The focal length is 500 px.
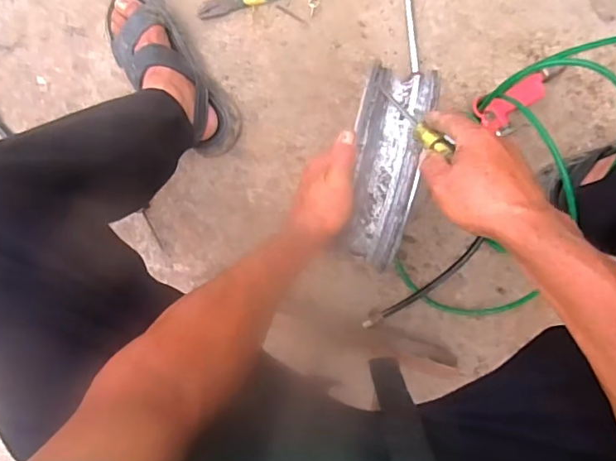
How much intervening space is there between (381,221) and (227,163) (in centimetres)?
34.8

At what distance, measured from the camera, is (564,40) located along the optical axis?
766 millimetres

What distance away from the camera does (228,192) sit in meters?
0.839

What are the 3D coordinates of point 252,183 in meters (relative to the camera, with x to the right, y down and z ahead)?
(-0.093, -0.079, 0.834)

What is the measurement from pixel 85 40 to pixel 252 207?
403 mm

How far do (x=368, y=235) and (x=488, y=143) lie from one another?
217 mm

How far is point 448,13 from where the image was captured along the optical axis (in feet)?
2.528

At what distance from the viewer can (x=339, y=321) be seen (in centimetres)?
81.0

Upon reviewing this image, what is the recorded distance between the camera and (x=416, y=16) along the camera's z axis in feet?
2.534

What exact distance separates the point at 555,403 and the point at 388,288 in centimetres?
38.8

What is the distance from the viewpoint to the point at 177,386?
0.345 meters

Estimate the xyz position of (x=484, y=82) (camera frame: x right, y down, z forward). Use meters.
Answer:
(0.268, -0.225, 0.768)

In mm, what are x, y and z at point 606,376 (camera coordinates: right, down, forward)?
(191, 94, 329)

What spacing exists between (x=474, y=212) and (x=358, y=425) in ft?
0.633

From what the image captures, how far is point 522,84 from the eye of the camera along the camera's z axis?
2.490 feet

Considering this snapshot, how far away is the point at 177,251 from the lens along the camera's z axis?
857mm

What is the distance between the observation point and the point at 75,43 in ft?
2.776

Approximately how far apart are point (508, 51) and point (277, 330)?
1.842ft
